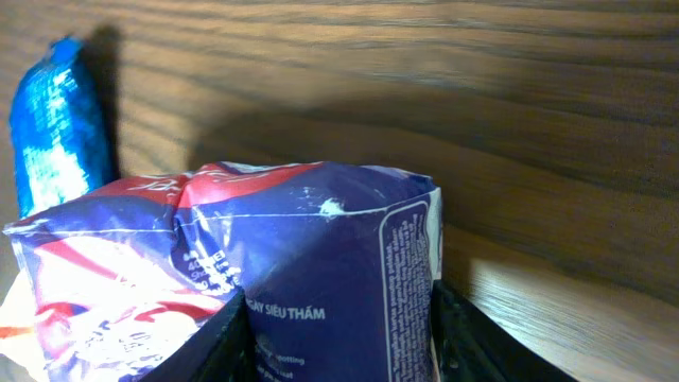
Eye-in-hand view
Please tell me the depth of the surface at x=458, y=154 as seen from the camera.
10.4 cm
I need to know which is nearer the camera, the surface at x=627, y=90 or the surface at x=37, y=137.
The surface at x=627, y=90
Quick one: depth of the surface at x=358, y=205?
7.4 cm
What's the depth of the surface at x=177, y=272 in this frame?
8.8 cm
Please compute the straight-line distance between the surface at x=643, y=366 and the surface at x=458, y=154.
7.4 cm
